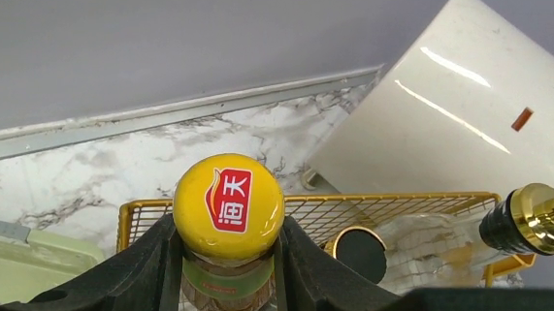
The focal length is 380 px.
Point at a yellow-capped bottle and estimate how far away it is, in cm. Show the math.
Position in the image: (229, 200)
Endpoints: (182, 239), (275, 239)
Apparent span = 275 - 182 = 93 px
Real span ≈ 2.7 cm
Distance from the camera = focal length × real span / apparent span = 380 × 2.7 / 93 = 11.0 cm
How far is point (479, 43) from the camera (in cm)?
32.1
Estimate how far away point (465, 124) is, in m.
0.31
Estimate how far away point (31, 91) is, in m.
0.38
